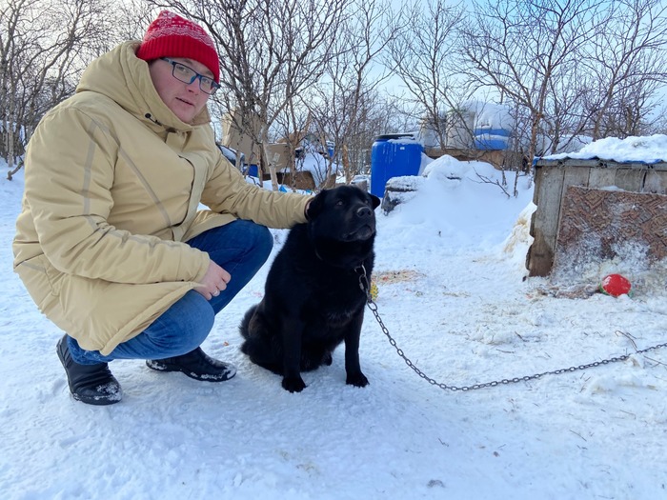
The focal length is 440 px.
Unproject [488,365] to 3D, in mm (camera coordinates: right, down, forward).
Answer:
(795, 592, 2242)

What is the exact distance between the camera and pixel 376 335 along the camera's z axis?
2648 mm

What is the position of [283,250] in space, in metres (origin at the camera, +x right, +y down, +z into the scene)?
(-0.24, 0.00, 2.05)

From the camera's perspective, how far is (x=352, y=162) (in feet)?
31.6

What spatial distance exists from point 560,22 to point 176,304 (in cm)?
824

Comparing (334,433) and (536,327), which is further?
(536,327)

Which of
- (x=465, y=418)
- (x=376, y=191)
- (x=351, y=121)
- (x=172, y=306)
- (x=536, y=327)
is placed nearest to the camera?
(x=172, y=306)

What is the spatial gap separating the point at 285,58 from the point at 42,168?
447 centimetres

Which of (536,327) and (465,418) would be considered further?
(536,327)

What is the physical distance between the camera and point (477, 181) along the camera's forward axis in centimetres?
728

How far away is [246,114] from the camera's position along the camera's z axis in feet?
17.9

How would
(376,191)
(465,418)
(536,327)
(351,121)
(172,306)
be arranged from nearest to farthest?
(172,306) → (465,418) → (536,327) → (351,121) → (376,191)

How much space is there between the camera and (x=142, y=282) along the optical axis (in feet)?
4.59

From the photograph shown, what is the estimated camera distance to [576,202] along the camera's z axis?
3.35 m

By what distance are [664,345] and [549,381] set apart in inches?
31.8

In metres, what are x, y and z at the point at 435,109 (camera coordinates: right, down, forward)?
(2.16, -2.97, 9.21)

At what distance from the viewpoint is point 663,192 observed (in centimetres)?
314

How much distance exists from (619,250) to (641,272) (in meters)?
0.21

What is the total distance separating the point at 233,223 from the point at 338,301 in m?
0.59

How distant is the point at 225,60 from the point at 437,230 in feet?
11.2

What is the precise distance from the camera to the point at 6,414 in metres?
1.57

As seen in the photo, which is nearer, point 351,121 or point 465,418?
point 465,418

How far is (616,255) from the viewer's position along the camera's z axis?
10.6ft
